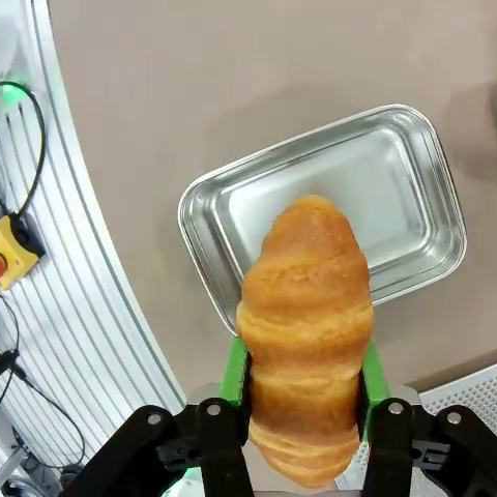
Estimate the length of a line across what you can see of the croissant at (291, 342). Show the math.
Physical span: about 4.1 cm
Opposite edges: (243, 342), (368, 342)
Span in pixels = 368 - 243 = 125 px
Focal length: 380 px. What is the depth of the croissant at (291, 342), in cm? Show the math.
Depth = focal length * physical span / span in pixels = 380 * 4.1 / 125 = 12.5 cm
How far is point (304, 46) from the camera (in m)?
0.266
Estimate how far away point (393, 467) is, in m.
0.081
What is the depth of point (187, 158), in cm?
28.9
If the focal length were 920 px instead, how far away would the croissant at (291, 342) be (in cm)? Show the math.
Depth = focal length * physical span / span in pixels = 920 * 4.1 / 125 = 30.2 cm
